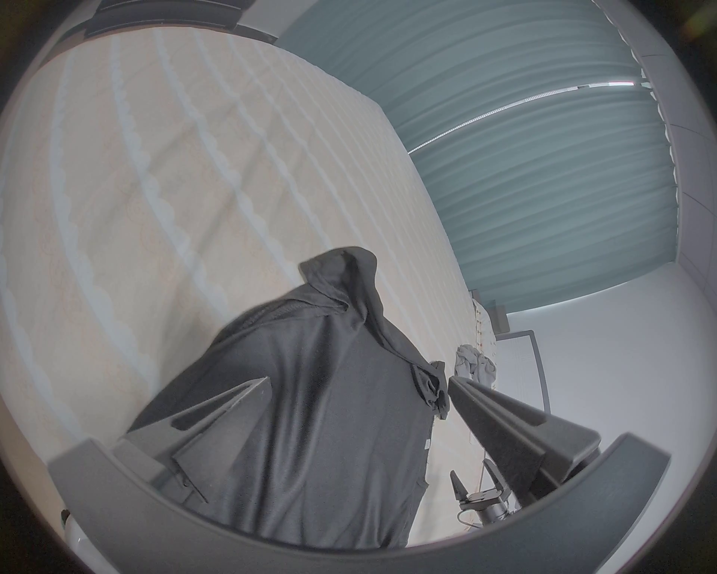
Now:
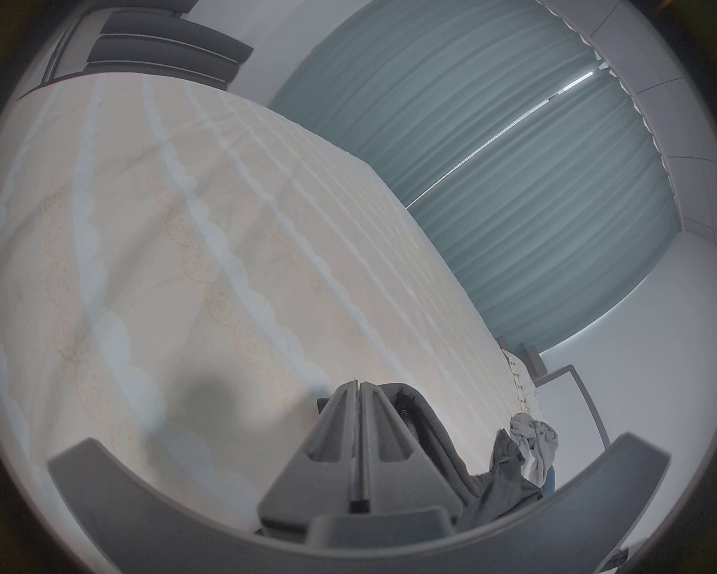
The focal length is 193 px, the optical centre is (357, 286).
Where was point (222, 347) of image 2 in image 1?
[289, 214]
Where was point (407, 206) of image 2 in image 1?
[411, 150]
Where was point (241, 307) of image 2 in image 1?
[295, 200]
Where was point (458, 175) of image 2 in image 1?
[467, 131]
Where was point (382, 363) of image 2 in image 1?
[359, 246]
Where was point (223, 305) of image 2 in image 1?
[288, 197]
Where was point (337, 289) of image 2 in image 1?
[339, 202]
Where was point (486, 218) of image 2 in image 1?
[485, 177]
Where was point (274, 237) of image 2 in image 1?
[307, 168]
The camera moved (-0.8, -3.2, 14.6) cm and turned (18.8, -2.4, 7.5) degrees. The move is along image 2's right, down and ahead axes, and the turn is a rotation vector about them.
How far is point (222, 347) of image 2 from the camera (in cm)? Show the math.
In image 1: (289, 214)
Lens distortion: too large to triangulate
Depth: about 8.2 cm
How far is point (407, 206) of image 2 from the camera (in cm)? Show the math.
In image 1: (411, 150)
Lens distortion: too large to triangulate
Depth: about 128.5 cm
